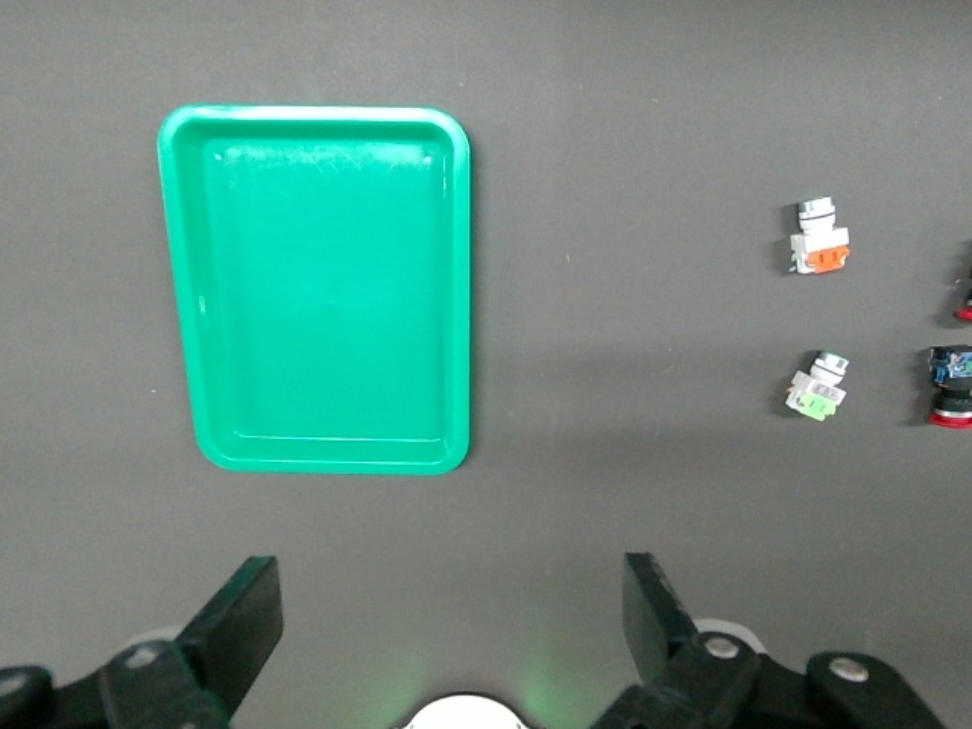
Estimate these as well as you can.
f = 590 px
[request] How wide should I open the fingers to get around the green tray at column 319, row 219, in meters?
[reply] 0.261 meters
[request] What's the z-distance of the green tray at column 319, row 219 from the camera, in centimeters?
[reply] 53.1 centimeters
